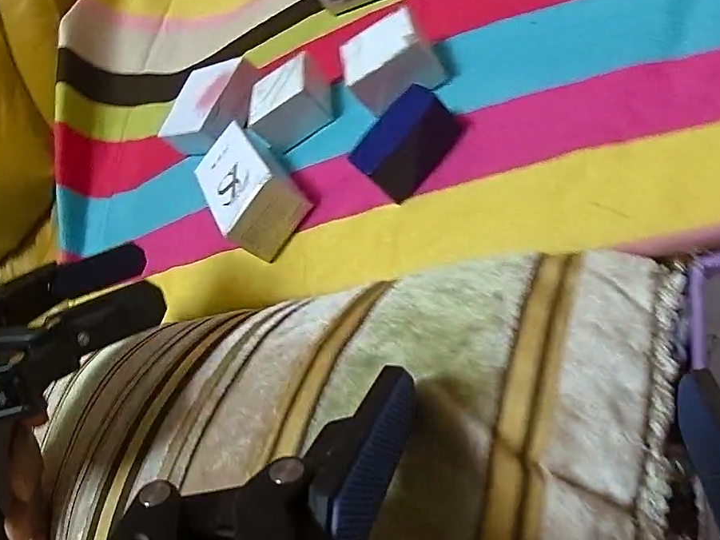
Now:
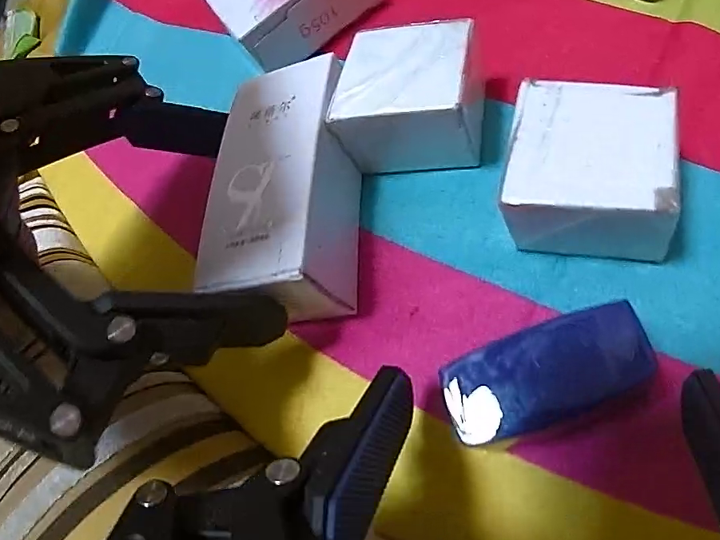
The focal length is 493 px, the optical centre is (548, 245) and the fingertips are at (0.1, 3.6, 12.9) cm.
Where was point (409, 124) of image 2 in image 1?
[289, 112]
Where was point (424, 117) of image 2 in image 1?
[294, 103]
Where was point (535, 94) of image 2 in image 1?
[342, 52]
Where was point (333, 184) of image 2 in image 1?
[268, 155]
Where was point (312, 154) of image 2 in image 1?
[250, 147]
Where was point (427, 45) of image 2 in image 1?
[285, 71]
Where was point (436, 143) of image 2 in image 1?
[308, 117]
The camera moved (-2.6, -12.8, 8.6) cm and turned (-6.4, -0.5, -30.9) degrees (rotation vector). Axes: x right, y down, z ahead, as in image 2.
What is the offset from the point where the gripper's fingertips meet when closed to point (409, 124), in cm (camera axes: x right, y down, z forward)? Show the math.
Same point in image 1: (289, 112)
Lens distortion: too large to triangulate
Depth ≈ 13.9 cm
Right of the camera ≈ -4.1 cm
Down from the camera ≈ -3.6 cm
From the fingertips = (right, down, depth) - fingertips = (-4.1, -3.6, 13.9) - (0.1, 3.6, 12.9) = (-4.2, -7.2, 1.0) cm
Is that point where the fingertips would close? no
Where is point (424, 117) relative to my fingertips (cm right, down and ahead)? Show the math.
Same point in image 1: (294, 103)
Lens distortion: too large to triangulate
Depth ≈ 13.6 cm
Right of the camera ≈ -3.6 cm
Down from the camera ≈ -3.7 cm
From the fingertips = (right, down, depth) - fingertips = (-3.6, -3.7, 13.6) - (0.1, 3.6, 12.9) = (-3.7, -7.3, 0.7) cm
Is that point where the fingertips would close? no
